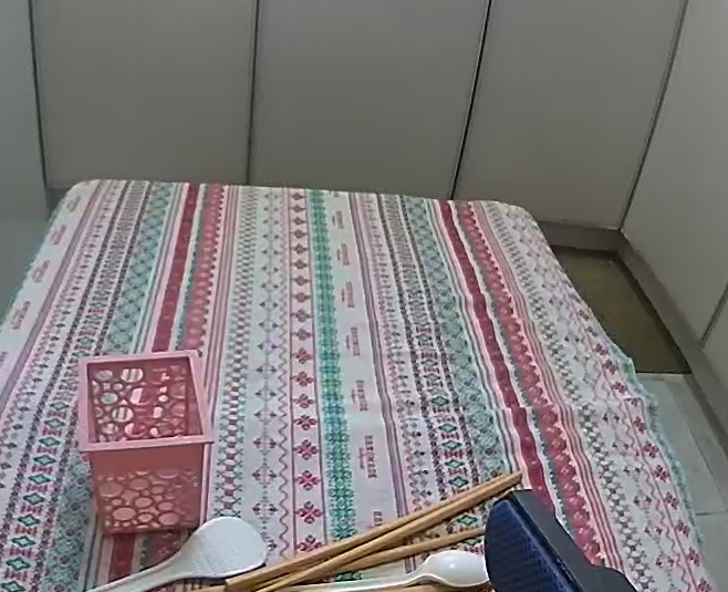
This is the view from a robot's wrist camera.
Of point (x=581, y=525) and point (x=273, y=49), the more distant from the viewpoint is point (x=273, y=49).
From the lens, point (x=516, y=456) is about 54 cm away.
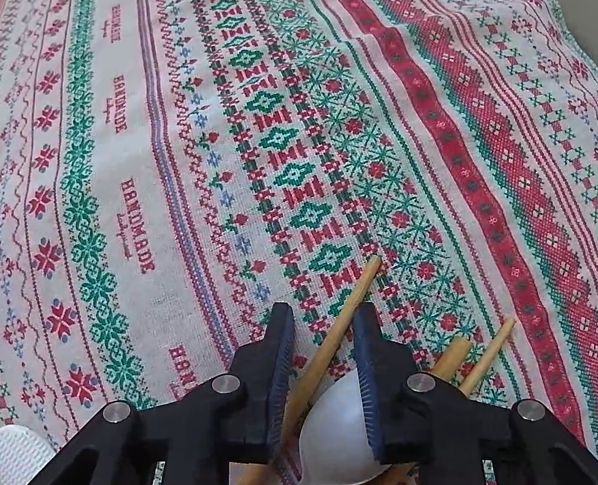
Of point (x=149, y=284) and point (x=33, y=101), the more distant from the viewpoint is point (x=33, y=101).
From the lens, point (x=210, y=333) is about 13 cm away.
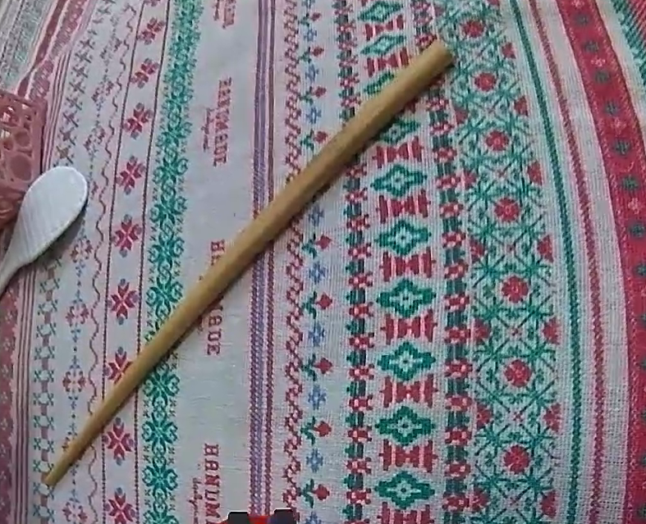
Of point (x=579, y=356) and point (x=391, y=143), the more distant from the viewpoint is point (x=391, y=143).
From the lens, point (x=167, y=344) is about 18 cm away.
